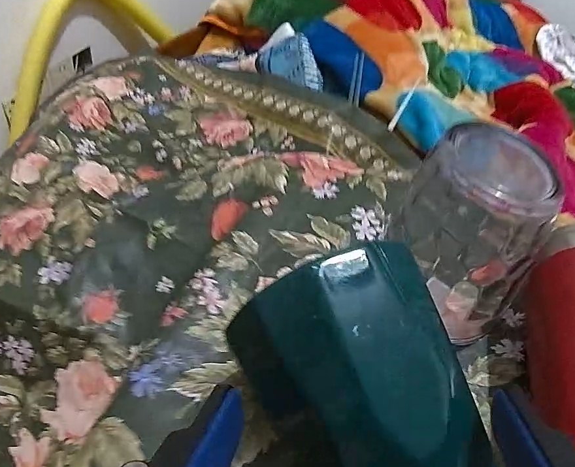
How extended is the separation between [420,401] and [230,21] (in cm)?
66.6

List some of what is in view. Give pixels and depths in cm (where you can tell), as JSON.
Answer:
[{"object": "clear glass tumbler", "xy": [472, 219]}, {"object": "floral-covered bed", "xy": [61, 258], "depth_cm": 22.1}]

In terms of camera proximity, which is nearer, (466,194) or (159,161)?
(466,194)

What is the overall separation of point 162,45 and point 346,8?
1.009ft

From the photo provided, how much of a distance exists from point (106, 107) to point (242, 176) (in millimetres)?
246

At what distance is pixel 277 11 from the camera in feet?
1.732

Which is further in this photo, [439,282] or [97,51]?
[97,51]

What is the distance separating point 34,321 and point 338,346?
189mm

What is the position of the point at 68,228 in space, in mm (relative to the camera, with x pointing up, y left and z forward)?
(8, 145, 236)

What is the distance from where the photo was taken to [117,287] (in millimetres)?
211

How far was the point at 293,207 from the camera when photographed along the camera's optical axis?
222 millimetres

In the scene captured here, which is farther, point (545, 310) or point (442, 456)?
point (545, 310)

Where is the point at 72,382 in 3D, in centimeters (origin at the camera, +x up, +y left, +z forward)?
(-7.6, 12.4, 19.0)

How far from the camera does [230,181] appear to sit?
0.240m

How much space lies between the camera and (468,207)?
130mm

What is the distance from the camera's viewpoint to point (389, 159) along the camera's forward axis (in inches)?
15.08

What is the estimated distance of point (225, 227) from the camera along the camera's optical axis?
22.2 centimetres

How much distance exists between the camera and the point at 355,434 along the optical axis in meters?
0.095
